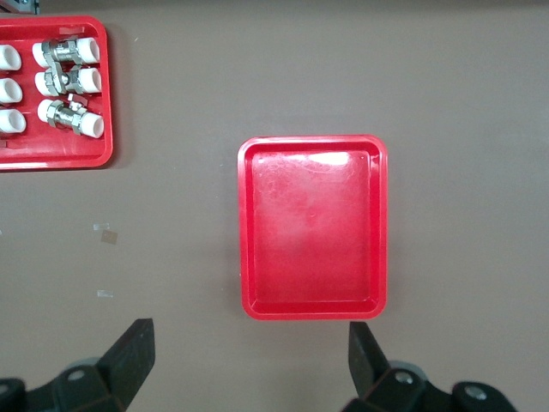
depth of the point at (420, 61)
Measure in cm. Answer in a sentence.
Answer:
The distance from the camera to the point at (420, 61) is 59.9 centimetres.
Does the gap between the lens and the point at (186, 255) exceed 27 centimetres?
Answer:
Yes
The point at (420, 61) to the point at (238, 173), how far? Measure in cm. Answer in a sentence.
Answer:
The actual distance between the point at (420, 61) and the point at (238, 173) is close to 38.8 centimetres.
Checking: how far is the point at (120, 191) from my camera right now? Measure in cm. Answer in a sentence.
Answer:
Measured from the camera, the point at (120, 191) is 62.9 centimetres away.
